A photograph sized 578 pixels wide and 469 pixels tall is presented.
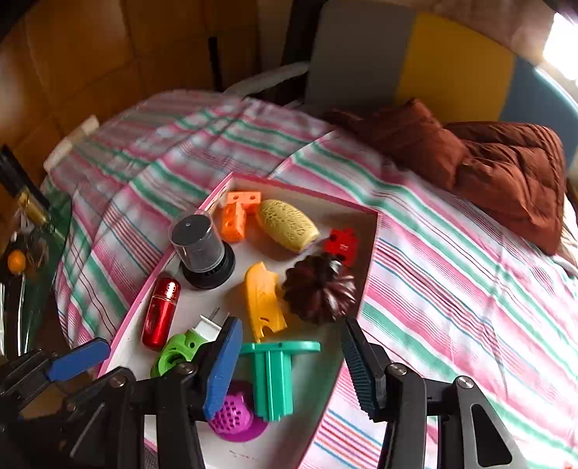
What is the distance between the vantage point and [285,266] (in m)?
0.240

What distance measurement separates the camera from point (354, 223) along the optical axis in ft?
0.855

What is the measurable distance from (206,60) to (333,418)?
134.3 centimetres

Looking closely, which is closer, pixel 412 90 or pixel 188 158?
pixel 188 158

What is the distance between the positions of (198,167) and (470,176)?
0.431 meters

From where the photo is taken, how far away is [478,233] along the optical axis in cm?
27.8

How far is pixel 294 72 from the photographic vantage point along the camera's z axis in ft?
2.611

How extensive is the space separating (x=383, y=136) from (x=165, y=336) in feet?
1.299

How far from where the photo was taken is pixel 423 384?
0.195ft

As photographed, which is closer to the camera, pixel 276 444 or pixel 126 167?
pixel 276 444

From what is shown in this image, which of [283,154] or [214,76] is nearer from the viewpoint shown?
[283,154]

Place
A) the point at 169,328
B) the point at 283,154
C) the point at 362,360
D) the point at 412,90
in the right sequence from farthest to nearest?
the point at 412,90
the point at 283,154
the point at 169,328
the point at 362,360

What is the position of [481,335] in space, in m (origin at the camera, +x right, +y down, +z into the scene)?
(0.224, 0.109, 0.191)

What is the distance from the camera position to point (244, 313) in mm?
210

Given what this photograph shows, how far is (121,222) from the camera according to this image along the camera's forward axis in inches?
11.25

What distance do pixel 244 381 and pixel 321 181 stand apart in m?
0.259

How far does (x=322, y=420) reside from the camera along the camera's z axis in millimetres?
128

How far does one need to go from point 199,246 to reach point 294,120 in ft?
1.148

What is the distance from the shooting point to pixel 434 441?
0.128 meters

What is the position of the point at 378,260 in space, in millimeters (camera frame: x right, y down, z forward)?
(96, 27, 246)

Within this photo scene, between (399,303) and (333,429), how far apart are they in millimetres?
137

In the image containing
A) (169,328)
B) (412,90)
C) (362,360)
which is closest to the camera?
(362,360)

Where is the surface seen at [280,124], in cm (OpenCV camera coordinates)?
(-1.6, -21.1, 42.6)
